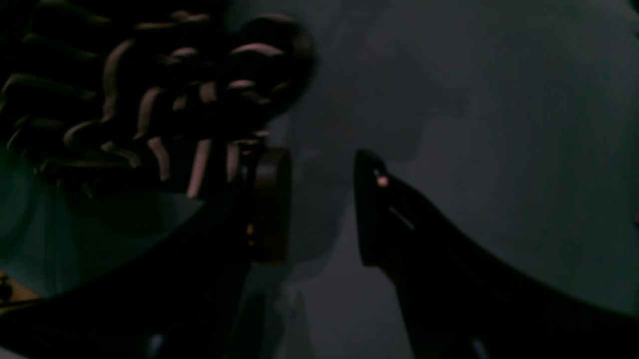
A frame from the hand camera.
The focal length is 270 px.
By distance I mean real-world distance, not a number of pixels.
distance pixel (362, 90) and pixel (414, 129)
5.6 cm.

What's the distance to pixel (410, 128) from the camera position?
23.2 cm.

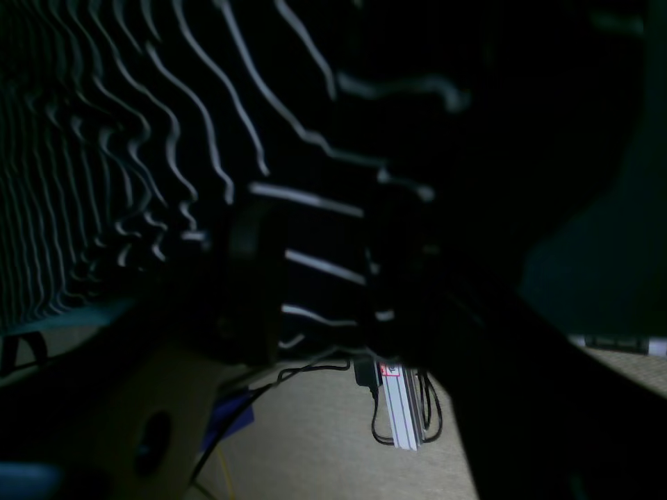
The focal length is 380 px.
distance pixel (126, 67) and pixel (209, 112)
8.0 cm.

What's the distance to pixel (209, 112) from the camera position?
21.0 cm.

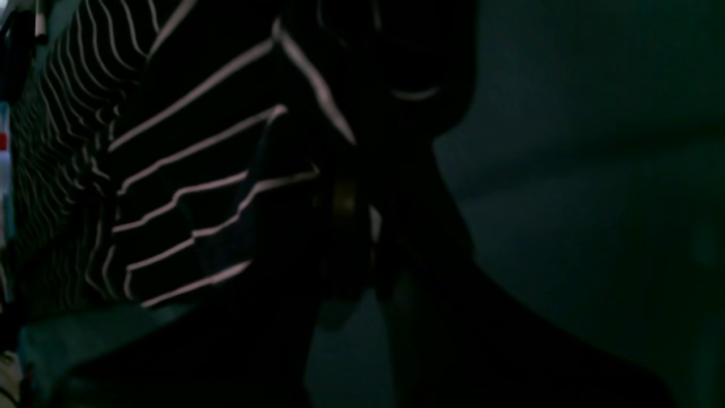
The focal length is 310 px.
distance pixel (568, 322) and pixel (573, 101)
7.1 cm.

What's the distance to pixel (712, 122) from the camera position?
8.4 cm.

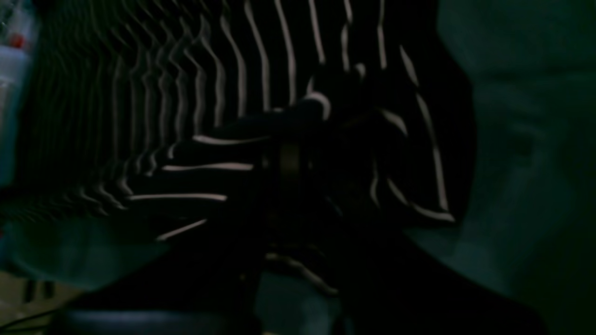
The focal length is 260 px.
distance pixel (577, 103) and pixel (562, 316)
11.2 cm.

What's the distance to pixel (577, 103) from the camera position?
13.5 cm.

